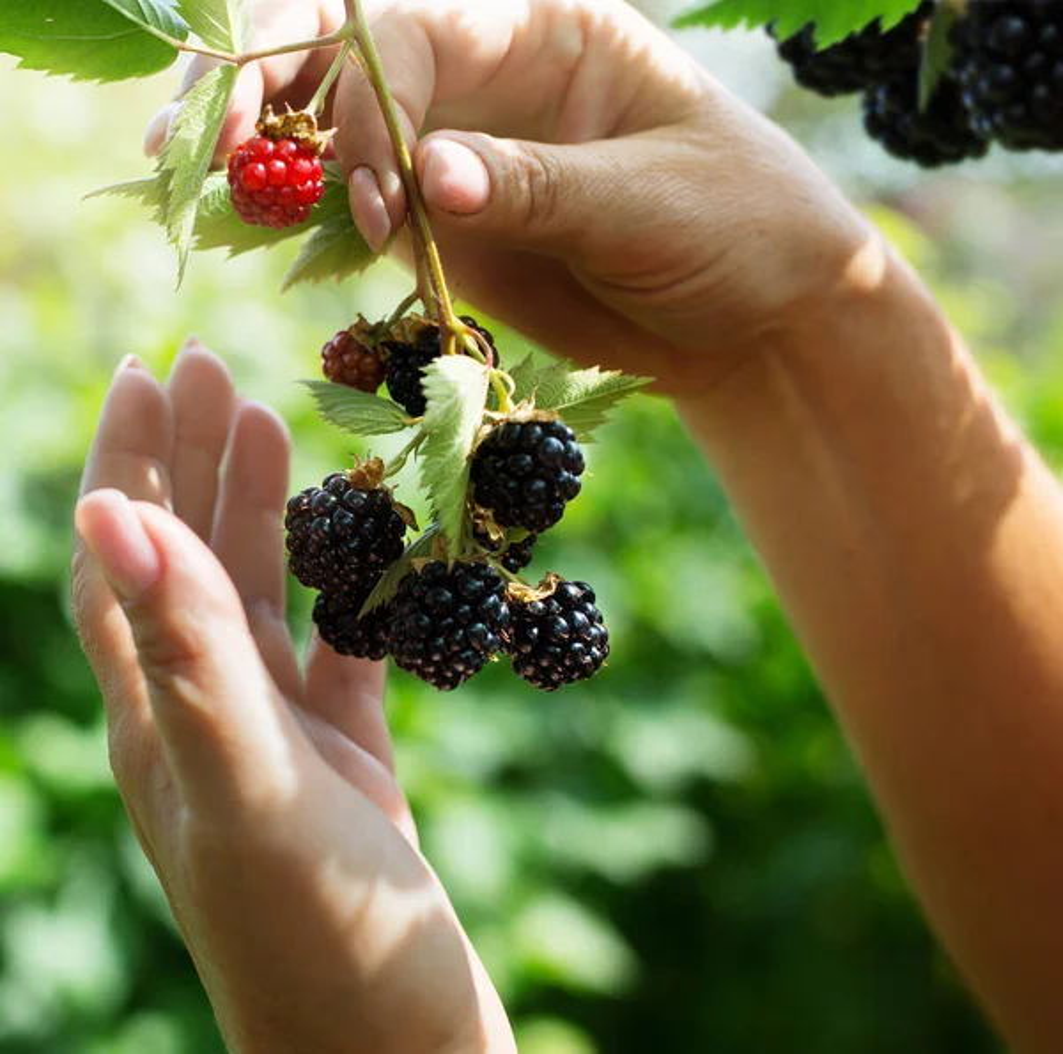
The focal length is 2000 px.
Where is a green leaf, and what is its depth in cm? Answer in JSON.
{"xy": [193, 155], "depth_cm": 36.4}
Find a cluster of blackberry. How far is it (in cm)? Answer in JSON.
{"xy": [463, 589], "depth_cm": 36.6}
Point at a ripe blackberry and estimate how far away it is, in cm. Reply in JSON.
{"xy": [447, 622], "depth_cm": 36.3}
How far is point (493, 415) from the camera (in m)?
0.361
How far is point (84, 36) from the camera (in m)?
0.367
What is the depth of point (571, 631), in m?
0.378
